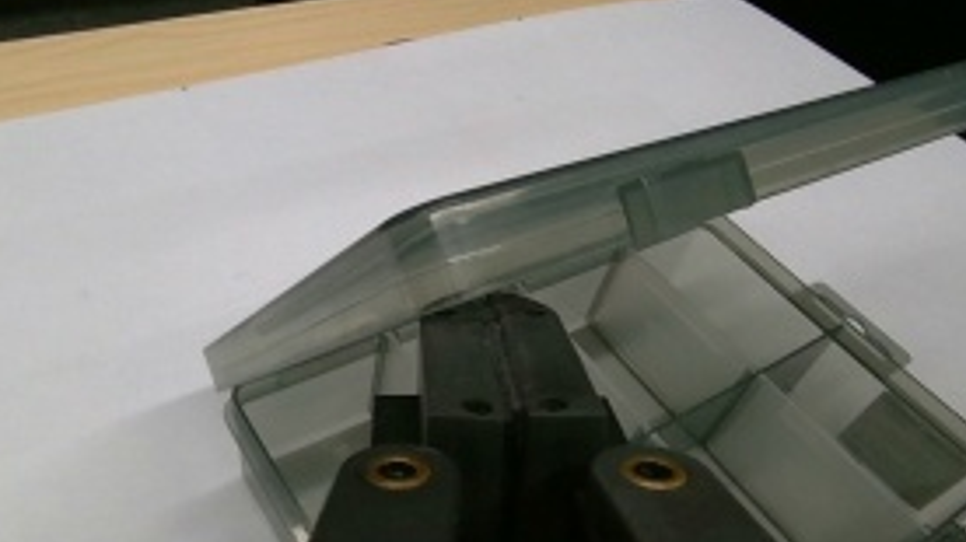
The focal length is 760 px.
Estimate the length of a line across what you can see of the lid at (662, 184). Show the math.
True size ≈ 1.2 cm
Edge pixels: (649, 145), (678, 232)
Apparent size = √((678 − 649)² + (232 − 145)²) = 92 px
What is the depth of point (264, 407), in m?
0.210
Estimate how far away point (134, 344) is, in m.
0.255
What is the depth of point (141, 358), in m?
0.252
